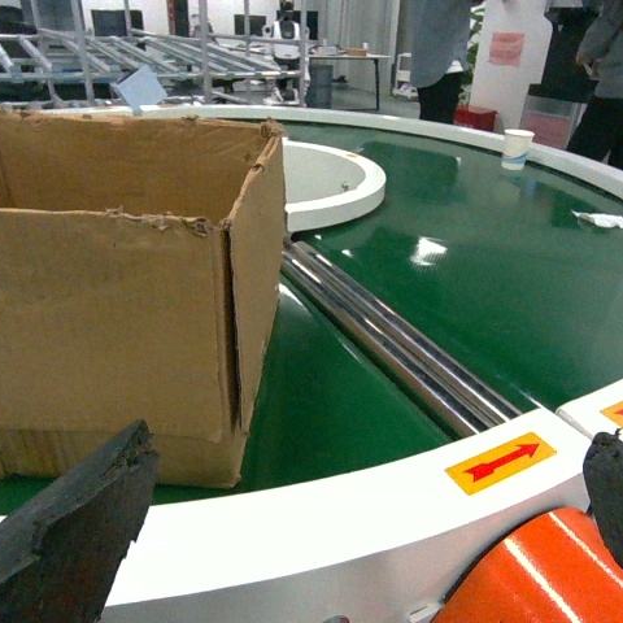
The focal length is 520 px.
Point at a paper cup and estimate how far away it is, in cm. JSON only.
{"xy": [517, 147], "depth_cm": 120.4}
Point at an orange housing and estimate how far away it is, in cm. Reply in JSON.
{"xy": [547, 571], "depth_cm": 28.6}
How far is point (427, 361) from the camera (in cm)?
52.7
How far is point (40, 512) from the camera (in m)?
0.073
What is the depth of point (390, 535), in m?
0.278
